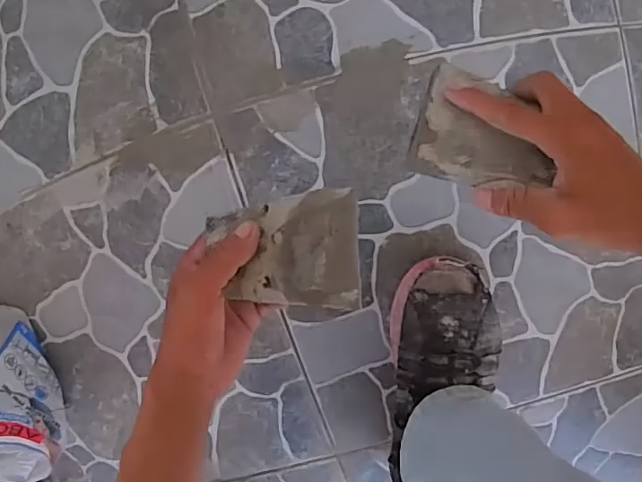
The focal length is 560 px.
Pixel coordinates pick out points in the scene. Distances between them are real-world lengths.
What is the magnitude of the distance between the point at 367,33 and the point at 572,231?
0.910ft

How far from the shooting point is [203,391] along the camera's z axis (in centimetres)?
38.5

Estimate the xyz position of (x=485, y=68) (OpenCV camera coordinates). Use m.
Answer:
(0.149, -0.168, 0.492)

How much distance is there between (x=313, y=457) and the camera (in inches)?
24.12

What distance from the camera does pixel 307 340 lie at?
578mm

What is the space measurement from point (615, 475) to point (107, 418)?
0.678m

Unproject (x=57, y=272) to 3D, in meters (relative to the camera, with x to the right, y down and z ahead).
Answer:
(-0.285, 0.023, 0.552)

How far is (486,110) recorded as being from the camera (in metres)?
0.333

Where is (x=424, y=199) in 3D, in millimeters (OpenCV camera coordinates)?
(99, -41, 533)

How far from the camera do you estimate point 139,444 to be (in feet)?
1.167

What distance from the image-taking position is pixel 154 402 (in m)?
0.364

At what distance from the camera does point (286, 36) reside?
48.6 cm

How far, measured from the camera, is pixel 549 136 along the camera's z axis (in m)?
0.317

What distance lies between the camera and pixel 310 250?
0.383 meters
